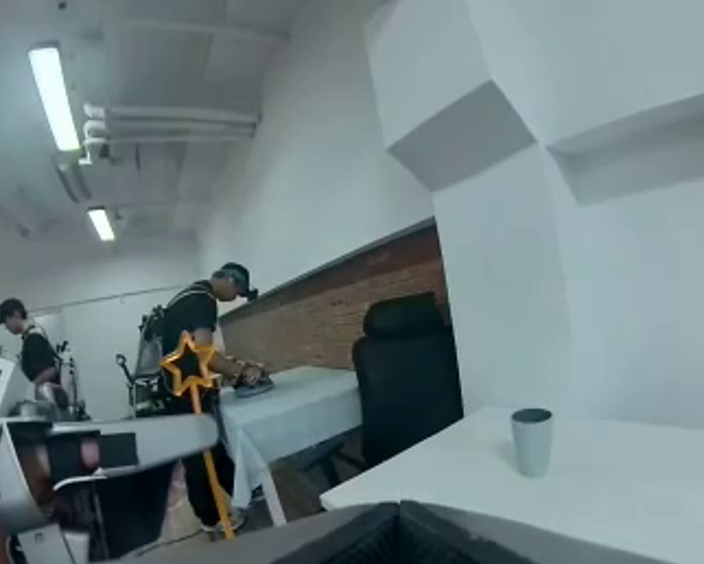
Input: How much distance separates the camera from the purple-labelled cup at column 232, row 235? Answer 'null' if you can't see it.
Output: null
Input: So how far away from us is the spot at pixel column 123, row 300 in this picture?
Output: Depth: 4.49 metres.
Input: Does the gap between the lens and the spot at pixel column 136, row 296 exceed 2 metres?
Output: yes
